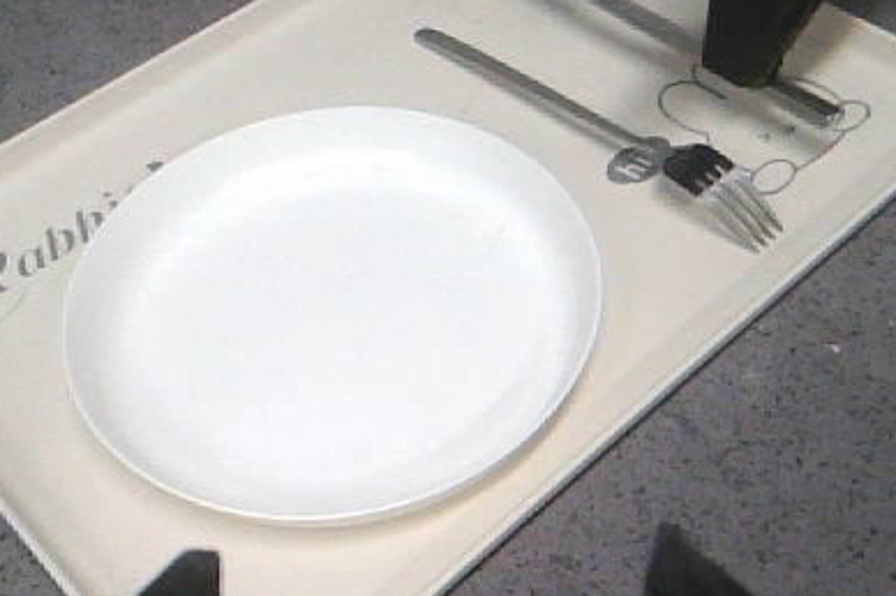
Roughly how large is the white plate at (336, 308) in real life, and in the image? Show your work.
Real size ≈ 18.1 cm
Edge pixels: (65, 316), (596, 316)
Apparent size = 596 − 65 = 531 px
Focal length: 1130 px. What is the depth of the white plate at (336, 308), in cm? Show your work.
Depth = focal length × real size ÷ apparent size = 1130 × 18.1 ÷ 531 = 38.5 cm
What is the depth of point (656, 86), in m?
0.464
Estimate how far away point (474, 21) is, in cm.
50.0
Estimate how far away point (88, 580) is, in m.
0.344
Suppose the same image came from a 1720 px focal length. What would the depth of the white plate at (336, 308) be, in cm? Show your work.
Depth = focal length × real size ÷ apparent size = 1720 × 18.1 ÷ 531 = 58.6 cm
